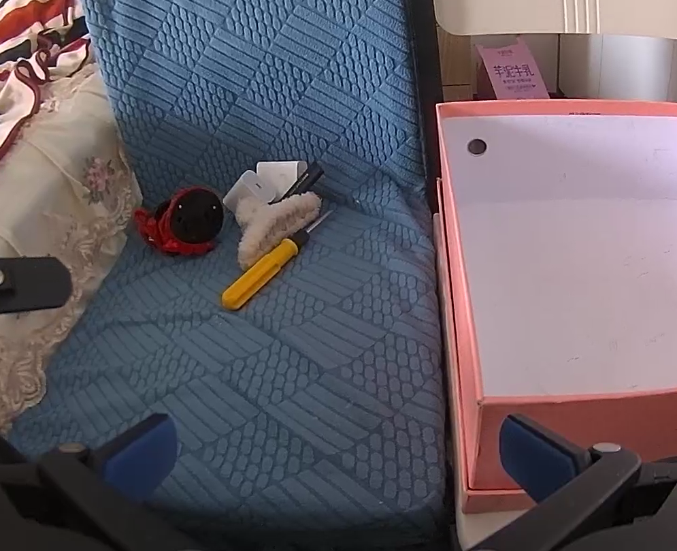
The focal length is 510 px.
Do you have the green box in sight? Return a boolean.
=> False
Point to an empty pink box.
=> column 656, row 257
